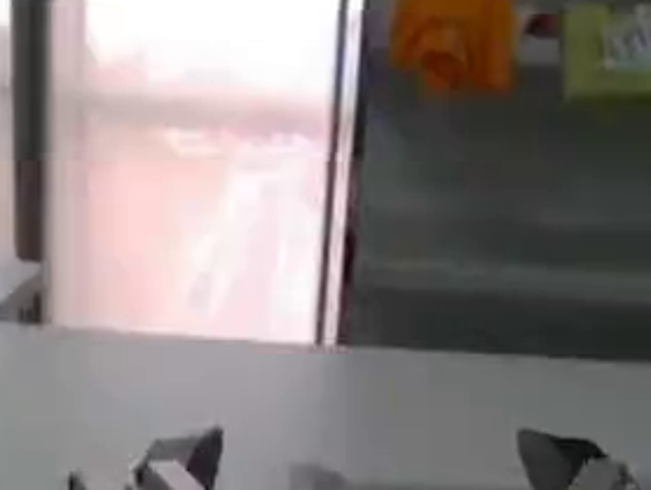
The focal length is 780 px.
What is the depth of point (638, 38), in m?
1.16
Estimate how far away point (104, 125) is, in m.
1.77
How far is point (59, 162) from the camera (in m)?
1.79
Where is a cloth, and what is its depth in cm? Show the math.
Location: (455, 31)
Edges: (392, 38), (516, 38)
Apparent size = 516 - 392 = 124 px
True size ≈ 18.5 cm
Depth = focal length * true size / apparent size = 780 * 18.5 / 124 = 116.4 cm
